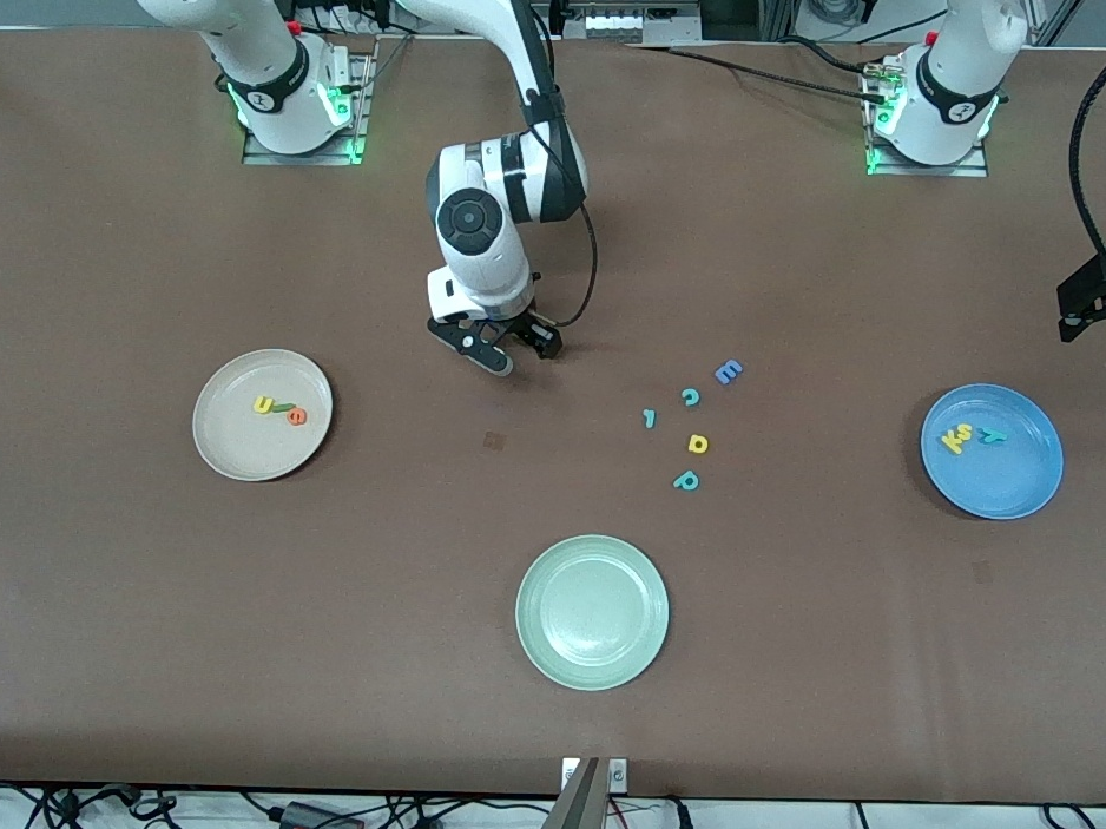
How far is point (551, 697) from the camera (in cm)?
99.8
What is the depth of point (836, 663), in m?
1.011
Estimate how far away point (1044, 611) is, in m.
1.030
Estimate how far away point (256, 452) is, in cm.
109.9
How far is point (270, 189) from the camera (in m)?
1.249
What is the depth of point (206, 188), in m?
1.253
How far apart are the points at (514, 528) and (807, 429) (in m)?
0.443
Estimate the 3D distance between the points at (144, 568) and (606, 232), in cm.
82.4
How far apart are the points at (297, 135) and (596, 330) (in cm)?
58.3
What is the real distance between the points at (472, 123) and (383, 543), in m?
0.712
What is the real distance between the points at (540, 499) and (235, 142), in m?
0.801
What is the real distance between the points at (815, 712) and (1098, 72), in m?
1.183
